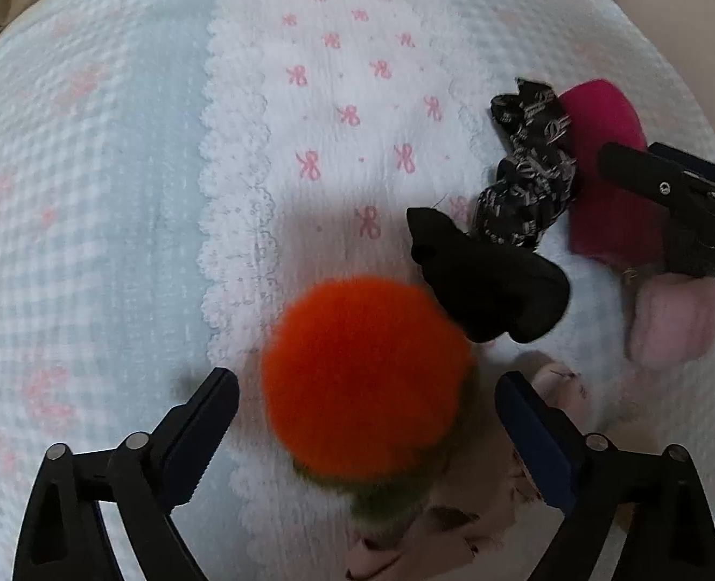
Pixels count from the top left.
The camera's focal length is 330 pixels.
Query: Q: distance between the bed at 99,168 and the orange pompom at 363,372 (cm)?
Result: about 18.3 centimetres
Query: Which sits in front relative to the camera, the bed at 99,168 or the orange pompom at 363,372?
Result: the orange pompom
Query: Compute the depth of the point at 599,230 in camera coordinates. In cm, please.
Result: about 12.8 centimetres
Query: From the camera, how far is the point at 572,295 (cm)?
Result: about 15.7 centimetres
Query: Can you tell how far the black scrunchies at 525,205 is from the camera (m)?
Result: about 0.130 metres
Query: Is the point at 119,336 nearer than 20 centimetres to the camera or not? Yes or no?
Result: yes
